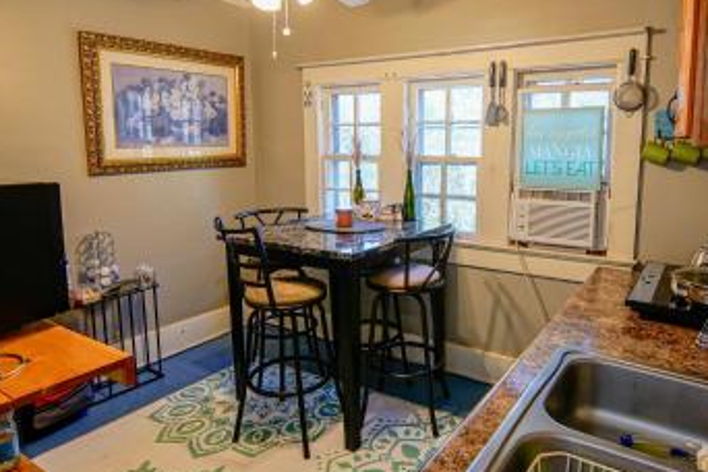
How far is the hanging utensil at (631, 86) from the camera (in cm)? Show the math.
Endpoints: (638, 51), (617, 108)
Physical size ≈ 29.5 cm
Size in the image = √((638 − 617)² + (108 − 51)²) = 61 px
Focal length ≈ 500 px
Distance from the camera = focal length × physical size ÷ size in the image = 500 × 29.5 ÷ 61 = 241.8 cm
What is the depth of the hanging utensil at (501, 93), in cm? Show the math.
Endpoints: (502, 60), (502, 124)
Physical size ≈ 35.7 cm
Size in the image = 124 − 60 = 64 px
Distance from the camera = focal length × physical size ÷ size in the image = 500 × 35.7 ÷ 64 = 278.9 cm
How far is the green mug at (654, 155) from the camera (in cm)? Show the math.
Endpoints: (641, 155), (670, 155)
Physical size ≈ 13.9 cm
Size in the image = 670 − 641 = 29 px
Distance from the camera = focal length × physical size ÷ size in the image = 500 × 13.9 ÷ 29 = 239.7 cm
